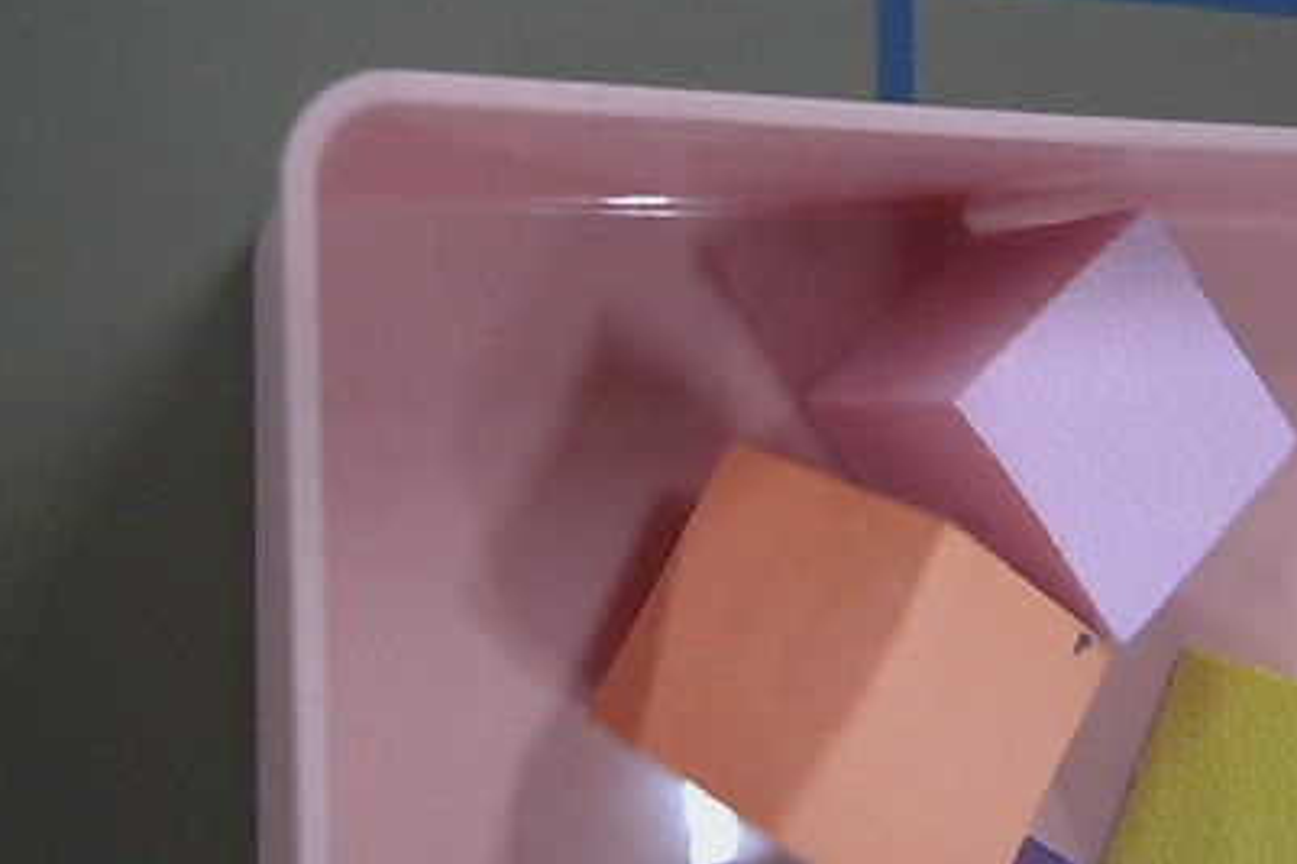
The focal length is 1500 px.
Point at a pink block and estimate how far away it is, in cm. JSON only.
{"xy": [1078, 409], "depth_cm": 28.3}
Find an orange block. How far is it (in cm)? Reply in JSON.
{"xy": [852, 700], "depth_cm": 26.6}
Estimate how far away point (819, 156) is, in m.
0.253
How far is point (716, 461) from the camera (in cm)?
32.7
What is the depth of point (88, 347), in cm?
27.5
